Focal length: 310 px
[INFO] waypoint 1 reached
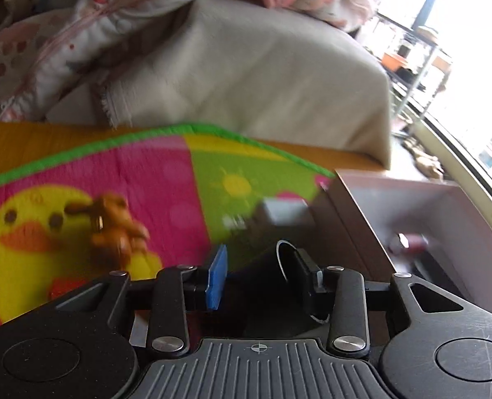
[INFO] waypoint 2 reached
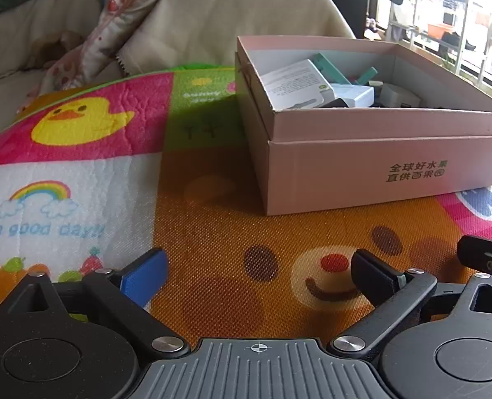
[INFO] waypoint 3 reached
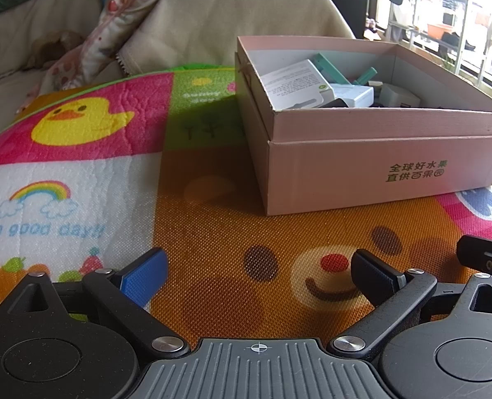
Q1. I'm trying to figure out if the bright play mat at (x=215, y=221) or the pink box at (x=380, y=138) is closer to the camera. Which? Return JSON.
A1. {"estimate": "pink box"}

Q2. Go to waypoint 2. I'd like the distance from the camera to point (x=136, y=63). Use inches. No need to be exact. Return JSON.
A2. {"estimate_in": 16}

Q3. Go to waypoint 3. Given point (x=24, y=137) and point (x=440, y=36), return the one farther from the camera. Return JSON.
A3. {"estimate": "point (x=440, y=36)"}

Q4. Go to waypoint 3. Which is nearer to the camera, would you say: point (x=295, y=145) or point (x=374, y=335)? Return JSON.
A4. {"estimate": "point (x=374, y=335)"}

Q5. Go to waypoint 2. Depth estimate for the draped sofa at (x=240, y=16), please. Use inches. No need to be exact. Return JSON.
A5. {"estimate_in": 15}

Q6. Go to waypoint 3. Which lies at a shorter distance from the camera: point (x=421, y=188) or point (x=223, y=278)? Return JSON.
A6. {"estimate": "point (x=223, y=278)"}

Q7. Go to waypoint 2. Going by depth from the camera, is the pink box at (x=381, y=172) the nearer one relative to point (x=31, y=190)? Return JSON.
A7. {"estimate": true}

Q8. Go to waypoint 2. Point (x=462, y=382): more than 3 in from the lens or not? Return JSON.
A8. {"estimate": false}

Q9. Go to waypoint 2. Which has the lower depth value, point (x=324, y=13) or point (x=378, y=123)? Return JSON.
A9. {"estimate": "point (x=378, y=123)"}

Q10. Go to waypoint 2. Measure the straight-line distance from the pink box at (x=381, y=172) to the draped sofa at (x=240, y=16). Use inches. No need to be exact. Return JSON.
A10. {"estimate_in": 14}

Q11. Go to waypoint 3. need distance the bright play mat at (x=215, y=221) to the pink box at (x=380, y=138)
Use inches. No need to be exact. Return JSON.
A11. {"estimate_in": 4}

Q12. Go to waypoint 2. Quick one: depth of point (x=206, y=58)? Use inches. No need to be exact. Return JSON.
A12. {"estimate_in": 17}

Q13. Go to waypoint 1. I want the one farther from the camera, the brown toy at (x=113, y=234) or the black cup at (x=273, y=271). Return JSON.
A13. {"estimate": "brown toy"}

